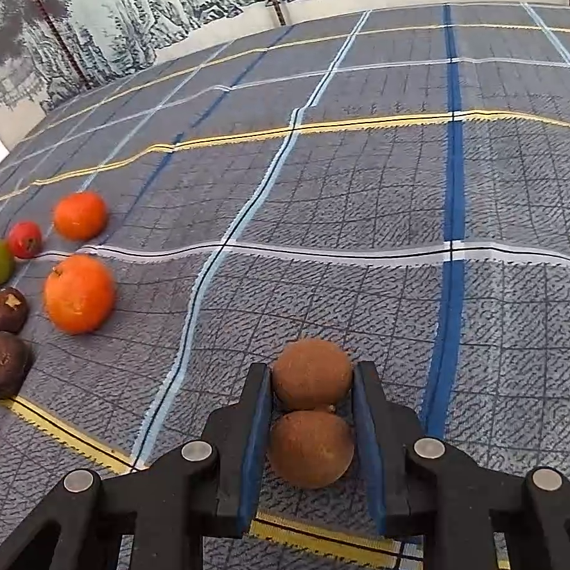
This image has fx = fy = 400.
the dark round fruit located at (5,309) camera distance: 197 mm
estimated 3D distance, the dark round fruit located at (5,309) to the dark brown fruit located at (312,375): 214 mm
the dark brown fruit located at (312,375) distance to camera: 113 mm
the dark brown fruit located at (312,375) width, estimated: 24 mm
